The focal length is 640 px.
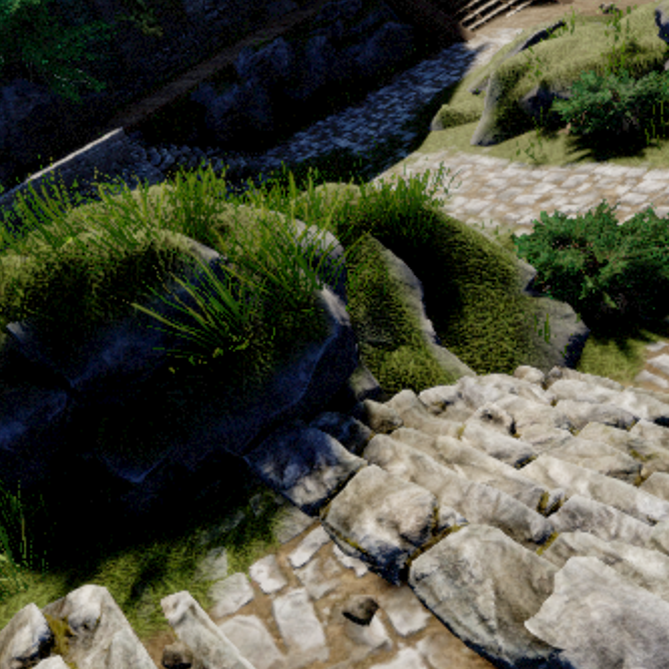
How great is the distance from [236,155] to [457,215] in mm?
9456

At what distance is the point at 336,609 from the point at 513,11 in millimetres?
21174

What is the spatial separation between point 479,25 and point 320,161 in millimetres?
7591

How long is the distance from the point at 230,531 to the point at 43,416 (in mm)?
1524

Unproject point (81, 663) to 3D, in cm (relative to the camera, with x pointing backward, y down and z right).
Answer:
(-302, 164, -125)

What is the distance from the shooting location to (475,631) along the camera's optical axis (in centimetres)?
280

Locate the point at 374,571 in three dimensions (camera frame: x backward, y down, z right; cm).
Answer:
(-328, 125, 21)

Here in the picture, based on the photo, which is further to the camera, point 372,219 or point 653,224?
point 653,224

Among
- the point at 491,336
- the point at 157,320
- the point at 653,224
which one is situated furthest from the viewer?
the point at 653,224

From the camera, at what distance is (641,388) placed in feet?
18.2

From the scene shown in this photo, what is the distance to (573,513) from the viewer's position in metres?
3.51

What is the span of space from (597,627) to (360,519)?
1.32m

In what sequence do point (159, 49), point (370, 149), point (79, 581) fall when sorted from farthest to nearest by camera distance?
point (159, 49), point (370, 149), point (79, 581)

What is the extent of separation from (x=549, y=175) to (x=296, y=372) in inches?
309

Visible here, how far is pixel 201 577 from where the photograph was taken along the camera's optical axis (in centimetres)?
354

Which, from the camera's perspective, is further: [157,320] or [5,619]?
[157,320]

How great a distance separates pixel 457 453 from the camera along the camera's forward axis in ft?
13.7

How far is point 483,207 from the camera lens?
10.8 meters

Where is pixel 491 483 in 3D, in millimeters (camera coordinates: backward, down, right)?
(-3910, 920, 956)

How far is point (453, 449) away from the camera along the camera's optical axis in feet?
13.9

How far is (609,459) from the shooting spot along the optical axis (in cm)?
420

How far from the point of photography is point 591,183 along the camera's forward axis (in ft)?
32.5
